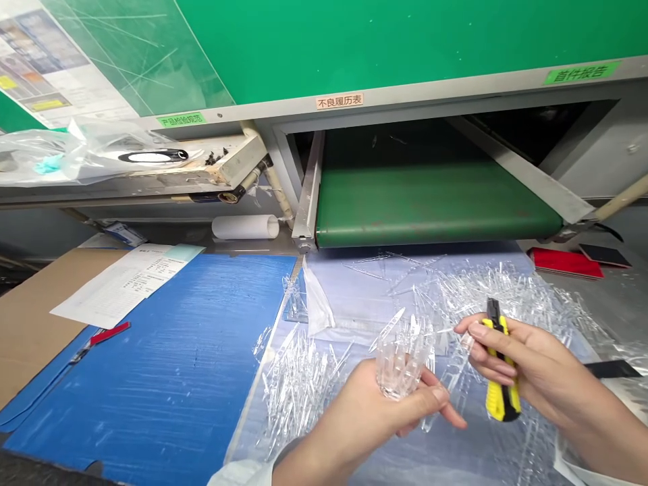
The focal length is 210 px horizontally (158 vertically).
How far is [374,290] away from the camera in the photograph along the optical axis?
0.441m

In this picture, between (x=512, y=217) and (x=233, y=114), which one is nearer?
(x=233, y=114)

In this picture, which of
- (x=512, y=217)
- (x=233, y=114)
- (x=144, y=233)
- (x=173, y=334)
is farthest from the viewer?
(x=144, y=233)

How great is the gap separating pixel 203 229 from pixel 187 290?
0.291 meters

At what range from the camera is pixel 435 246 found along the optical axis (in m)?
0.513

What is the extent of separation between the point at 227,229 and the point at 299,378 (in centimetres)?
48.0

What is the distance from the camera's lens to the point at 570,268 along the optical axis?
433 mm

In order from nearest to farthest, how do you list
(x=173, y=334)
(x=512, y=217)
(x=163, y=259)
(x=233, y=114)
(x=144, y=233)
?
(x=233, y=114) → (x=512, y=217) → (x=173, y=334) → (x=163, y=259) → (x=144, y=233)

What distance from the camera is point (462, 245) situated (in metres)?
0.499

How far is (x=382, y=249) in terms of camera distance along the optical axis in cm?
51.7

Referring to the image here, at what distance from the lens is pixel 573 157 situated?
1.366ft

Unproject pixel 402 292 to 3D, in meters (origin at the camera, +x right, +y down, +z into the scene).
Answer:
(0.159, 0.134, 0.430)

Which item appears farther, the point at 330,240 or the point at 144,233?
the point at 144,233

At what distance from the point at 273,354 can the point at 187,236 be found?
57.2 centimetres

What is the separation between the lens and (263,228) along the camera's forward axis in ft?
1.878

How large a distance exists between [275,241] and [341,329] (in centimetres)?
34.6

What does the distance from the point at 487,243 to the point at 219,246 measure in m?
0.688

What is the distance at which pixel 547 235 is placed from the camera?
38.3cm

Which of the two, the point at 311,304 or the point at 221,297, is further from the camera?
the point at 221,297

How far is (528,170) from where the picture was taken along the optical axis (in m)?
0.428

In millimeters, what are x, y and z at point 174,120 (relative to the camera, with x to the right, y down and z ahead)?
(-259, -280, 371)

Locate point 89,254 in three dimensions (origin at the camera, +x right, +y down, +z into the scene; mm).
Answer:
(-767, 52, 689)

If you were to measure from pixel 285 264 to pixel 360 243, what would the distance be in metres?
0.228
